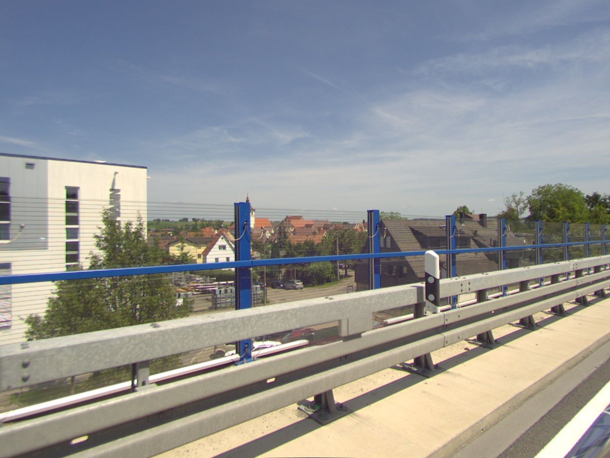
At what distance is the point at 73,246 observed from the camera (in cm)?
3840

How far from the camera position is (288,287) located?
66461mm

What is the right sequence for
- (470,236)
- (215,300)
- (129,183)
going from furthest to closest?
(215,300), (470,236), (129,183)

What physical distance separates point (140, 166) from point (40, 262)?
12.3 meters

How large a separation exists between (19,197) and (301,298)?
3534 centimetres

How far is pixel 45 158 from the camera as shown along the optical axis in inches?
1357

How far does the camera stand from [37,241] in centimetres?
3410

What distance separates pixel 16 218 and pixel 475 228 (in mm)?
47436

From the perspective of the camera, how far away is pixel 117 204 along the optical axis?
38089mm

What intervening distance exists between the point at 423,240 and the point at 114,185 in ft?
105

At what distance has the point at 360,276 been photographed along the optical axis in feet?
144

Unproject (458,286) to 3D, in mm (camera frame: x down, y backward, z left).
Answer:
(5293, -35726, -14665)

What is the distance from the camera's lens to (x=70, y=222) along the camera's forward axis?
3828cm

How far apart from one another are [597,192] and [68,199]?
79.5m

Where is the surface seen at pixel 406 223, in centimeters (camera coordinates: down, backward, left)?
(-59, -4109, -1112)

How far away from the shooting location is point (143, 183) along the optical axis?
39594 mm

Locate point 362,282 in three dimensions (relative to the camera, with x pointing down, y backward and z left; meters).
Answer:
(6.00, -43.89, -6.76)

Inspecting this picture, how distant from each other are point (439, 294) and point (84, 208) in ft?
112

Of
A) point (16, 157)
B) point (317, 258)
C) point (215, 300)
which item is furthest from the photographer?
point (215, 300)

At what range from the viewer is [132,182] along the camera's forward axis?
3894cm

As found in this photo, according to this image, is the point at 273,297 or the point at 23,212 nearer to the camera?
the point at 23,212

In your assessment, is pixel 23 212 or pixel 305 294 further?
pixel 305 294

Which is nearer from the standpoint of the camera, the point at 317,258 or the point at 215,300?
the point at 317,258
